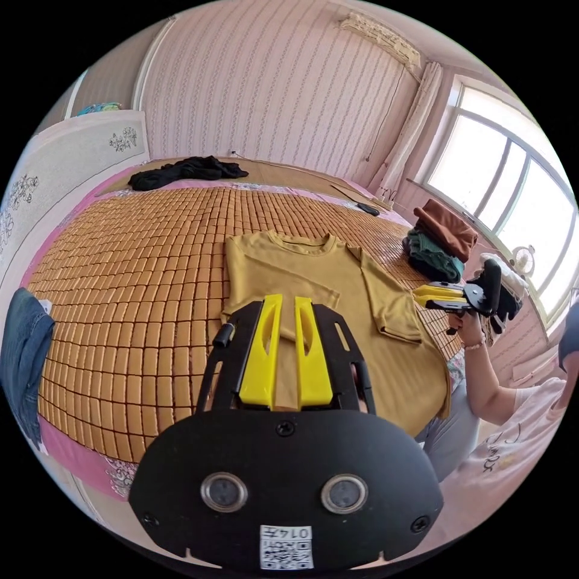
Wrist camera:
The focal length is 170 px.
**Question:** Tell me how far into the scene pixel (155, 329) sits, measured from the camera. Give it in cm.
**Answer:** 22.6 cm from the camera.

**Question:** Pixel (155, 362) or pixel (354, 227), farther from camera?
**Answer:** Pixel (354, 227), I'd say.

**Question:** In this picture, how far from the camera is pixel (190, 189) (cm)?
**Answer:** About 61.9 cm.

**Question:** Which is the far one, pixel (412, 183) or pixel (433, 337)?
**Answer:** Pixel (412, 183) is more distant.

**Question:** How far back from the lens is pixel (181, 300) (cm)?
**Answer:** Looks like 27.6 cm.

